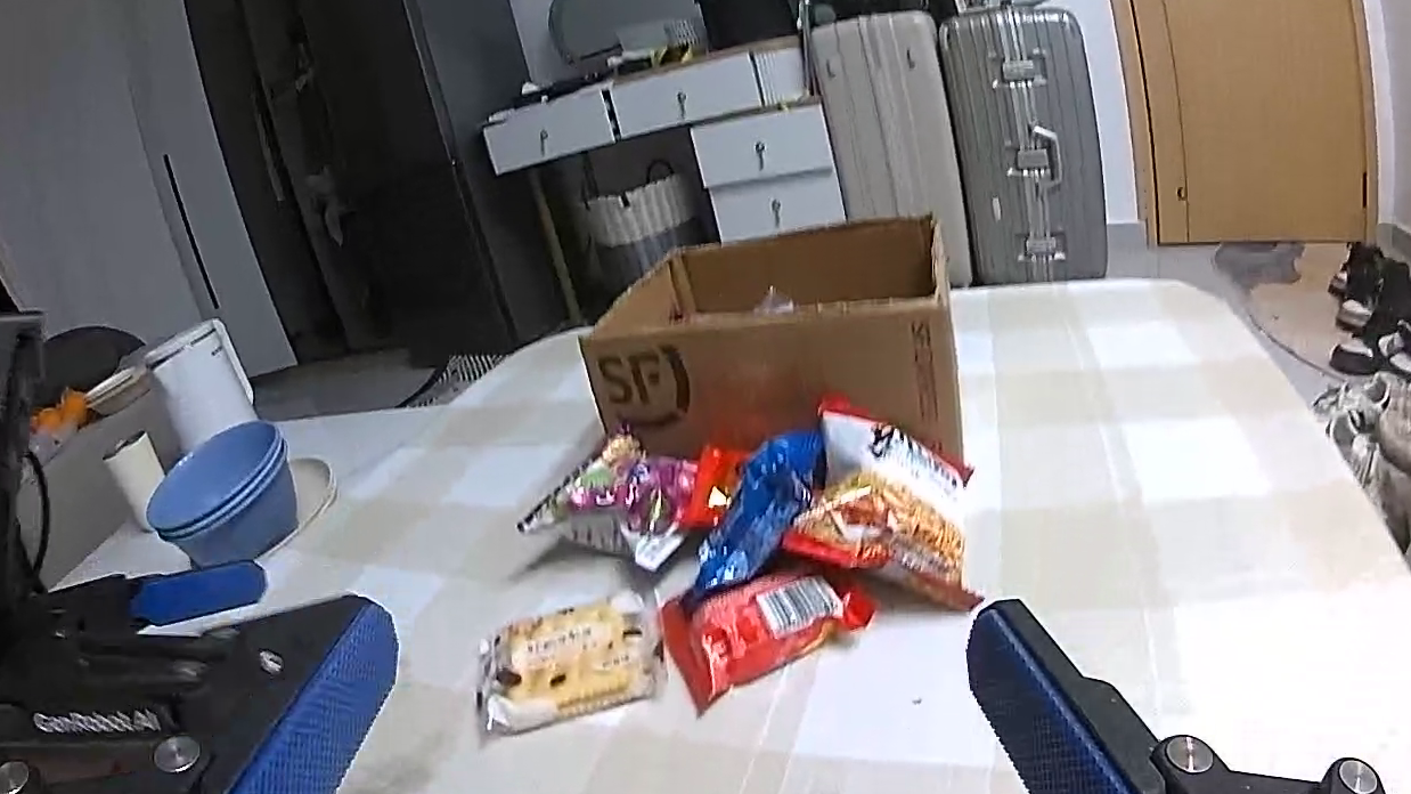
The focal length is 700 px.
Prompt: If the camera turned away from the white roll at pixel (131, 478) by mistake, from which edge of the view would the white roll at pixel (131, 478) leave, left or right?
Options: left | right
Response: left

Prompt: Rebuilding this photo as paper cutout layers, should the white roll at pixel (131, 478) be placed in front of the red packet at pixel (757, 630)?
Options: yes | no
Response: no

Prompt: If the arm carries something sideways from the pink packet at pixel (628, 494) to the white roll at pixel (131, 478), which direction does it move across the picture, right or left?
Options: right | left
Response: left

